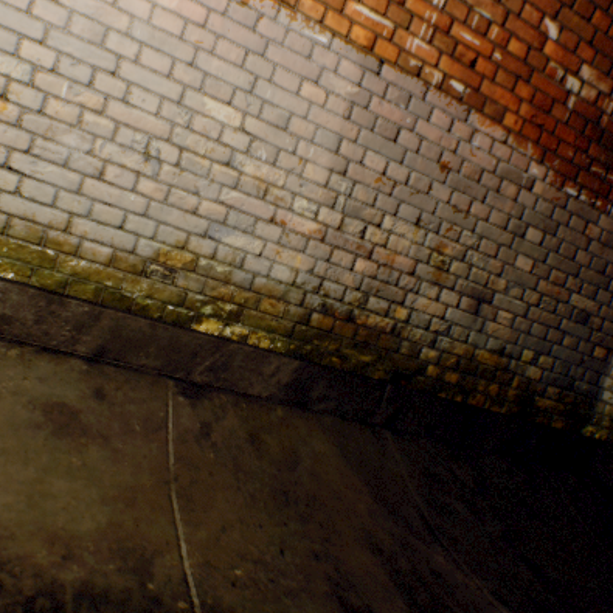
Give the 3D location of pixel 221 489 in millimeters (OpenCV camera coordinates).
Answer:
(-343, 713, 1924)

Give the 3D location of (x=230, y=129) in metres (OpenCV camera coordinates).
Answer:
(-0.39, -0.87, 2.40)

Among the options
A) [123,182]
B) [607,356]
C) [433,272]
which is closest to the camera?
[123,182]

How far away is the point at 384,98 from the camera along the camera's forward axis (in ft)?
8.94

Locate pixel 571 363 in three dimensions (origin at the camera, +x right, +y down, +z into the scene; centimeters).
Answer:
(181, 39, 369)

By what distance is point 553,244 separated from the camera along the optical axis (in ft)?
11.2

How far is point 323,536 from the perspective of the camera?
1956mm

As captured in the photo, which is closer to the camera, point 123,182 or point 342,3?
point 123,182

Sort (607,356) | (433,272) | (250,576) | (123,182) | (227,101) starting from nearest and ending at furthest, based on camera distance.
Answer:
(250,576)
(123,182)
(227,101)
(433,272)
(607,356)

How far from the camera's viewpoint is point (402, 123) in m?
2.80

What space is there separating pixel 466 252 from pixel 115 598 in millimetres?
2614

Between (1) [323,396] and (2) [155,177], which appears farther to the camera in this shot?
(1) [323,396]

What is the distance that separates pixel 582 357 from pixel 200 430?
2853 mm

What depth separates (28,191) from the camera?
2063 millimetres

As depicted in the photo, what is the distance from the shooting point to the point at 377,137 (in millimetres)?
2753

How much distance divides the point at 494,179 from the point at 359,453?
1.83 m

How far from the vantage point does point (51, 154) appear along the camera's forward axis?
2.08 m

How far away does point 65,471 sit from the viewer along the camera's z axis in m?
1.64

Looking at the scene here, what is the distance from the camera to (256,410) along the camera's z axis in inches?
95.2

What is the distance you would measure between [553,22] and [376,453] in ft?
8.78

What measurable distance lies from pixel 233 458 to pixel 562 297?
257cm

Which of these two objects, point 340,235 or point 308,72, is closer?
point 308,72

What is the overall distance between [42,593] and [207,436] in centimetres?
99
